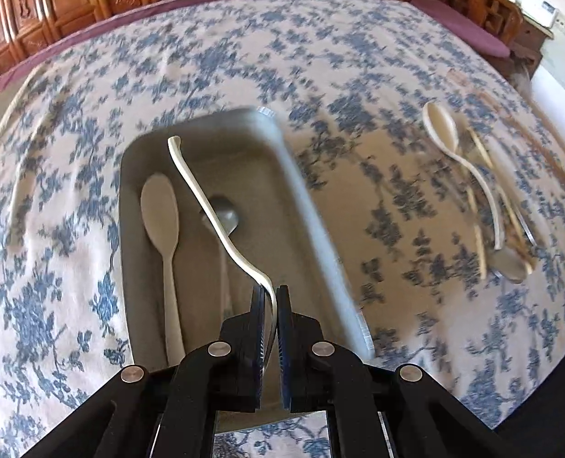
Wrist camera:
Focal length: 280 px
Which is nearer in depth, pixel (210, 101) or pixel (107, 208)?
pixel (107, 208)
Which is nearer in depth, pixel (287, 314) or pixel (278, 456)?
pixel (287, 314)
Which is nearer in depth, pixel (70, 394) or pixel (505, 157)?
pixel (70, 394)
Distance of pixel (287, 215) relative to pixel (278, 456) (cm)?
18.2
